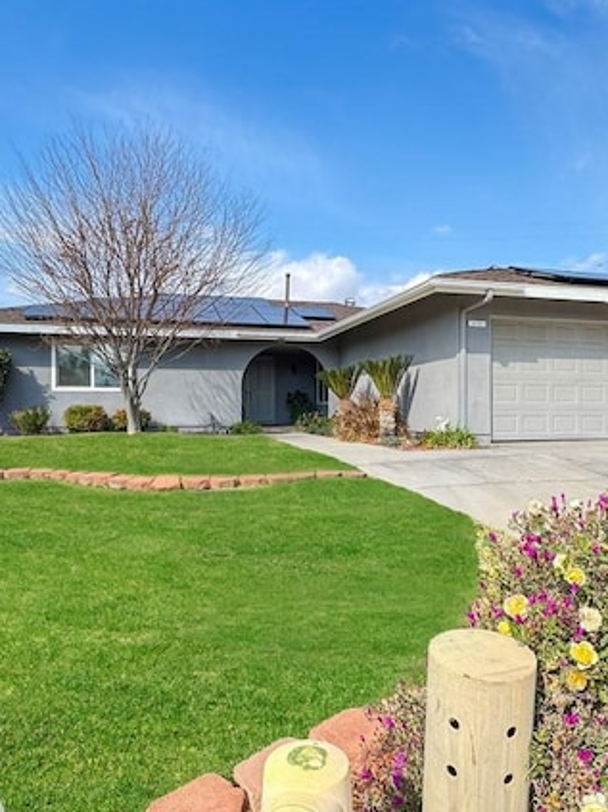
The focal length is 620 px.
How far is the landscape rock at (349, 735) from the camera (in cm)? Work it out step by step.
Edges: (312, 727), (362, 766)
Actual size: about 23.9 cm
Apparent size = sqrt((362 - 312)^2 + (766 - 727)^2) = 63 px
Distance = focal length * actual size / apparent size = 620 * 23.9 / 63 = 235.2 cm
